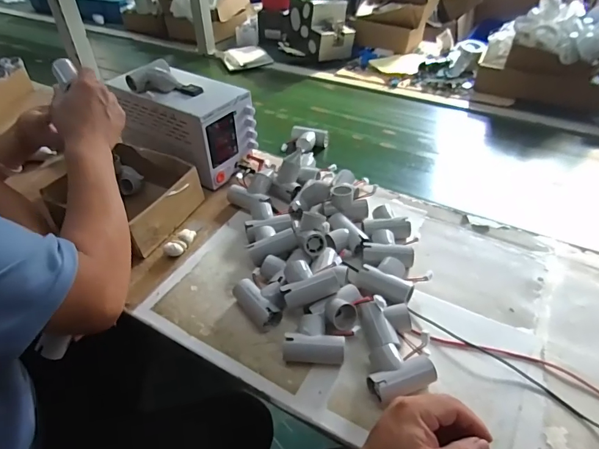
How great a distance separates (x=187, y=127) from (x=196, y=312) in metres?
0.330

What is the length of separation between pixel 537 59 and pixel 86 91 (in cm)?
102.3

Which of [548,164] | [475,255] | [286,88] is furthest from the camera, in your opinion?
[286,88]

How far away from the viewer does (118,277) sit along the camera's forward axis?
47.5 cm

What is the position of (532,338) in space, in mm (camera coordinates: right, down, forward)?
(296, 146, 528)

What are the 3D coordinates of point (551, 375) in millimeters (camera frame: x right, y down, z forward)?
(297, 179, 487)

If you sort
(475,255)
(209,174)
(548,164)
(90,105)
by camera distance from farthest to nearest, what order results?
(548,164) → (209,174) → (475,255) → (90,105)

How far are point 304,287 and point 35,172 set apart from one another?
0.670m

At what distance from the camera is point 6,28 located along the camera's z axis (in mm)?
1846

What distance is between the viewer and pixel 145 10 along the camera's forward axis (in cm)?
146.9

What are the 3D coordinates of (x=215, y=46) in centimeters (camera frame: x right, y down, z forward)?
(-28.3, -59.5, 140.2)

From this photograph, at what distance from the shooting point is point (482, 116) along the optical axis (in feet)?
3.447

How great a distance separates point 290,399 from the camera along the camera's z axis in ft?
1.539

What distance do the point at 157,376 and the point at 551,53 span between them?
3.847ft

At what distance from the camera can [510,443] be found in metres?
0.427

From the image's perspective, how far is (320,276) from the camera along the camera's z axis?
1.739 ft

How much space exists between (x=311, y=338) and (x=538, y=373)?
0.271m

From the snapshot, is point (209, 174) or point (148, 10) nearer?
point (209, 174)

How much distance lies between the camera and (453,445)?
361 mm

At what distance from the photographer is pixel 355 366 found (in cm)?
49.9

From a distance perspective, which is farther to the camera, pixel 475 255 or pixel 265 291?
pixel 475 255

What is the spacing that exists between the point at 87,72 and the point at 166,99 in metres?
0.154

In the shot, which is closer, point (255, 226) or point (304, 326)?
point (304, 326)
